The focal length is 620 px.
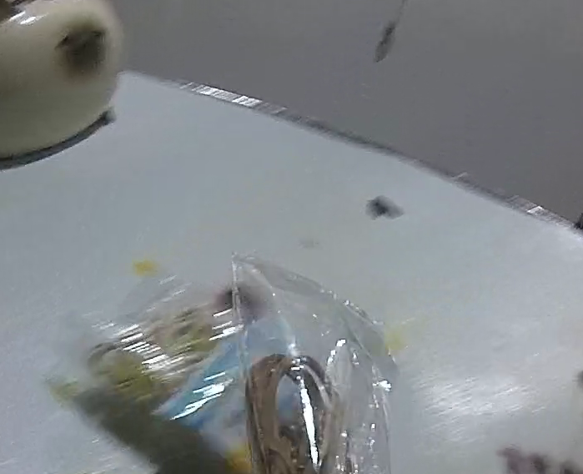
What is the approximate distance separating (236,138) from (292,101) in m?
0.723

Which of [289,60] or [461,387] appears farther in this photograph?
[289,60]

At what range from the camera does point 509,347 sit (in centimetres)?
44.5

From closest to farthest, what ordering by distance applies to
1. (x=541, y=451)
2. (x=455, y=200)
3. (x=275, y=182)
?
(x=541, y=451), (x=275, y=182), (x=455, y=200)

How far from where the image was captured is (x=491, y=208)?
0.621m

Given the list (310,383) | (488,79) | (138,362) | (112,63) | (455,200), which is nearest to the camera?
(310,383)

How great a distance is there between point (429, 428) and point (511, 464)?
0.060 meters

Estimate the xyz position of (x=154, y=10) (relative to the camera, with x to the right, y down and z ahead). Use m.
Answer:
(-0.261, -0.451, 1.141)

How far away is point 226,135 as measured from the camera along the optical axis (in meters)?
0.542

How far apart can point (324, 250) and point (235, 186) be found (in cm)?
8.8

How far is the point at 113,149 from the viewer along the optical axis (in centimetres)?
46.7

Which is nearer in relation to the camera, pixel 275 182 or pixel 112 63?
pixel 112 63

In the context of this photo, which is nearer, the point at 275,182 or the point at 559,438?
the point at 559,438

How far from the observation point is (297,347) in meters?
0.175

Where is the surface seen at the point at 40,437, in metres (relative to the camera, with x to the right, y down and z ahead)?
(-0.118, 0.089, 0.263)

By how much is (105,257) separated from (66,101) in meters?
0.131

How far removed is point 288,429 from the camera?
0.153 metres

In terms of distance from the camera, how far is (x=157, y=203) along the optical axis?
433 millimetres

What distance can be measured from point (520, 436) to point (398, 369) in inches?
3.72

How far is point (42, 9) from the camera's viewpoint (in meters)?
0.392

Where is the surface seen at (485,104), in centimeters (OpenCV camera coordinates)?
(39.0, -28.4, 121.7)

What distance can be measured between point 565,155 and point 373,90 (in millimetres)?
446

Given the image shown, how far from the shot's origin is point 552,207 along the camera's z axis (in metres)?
1.348
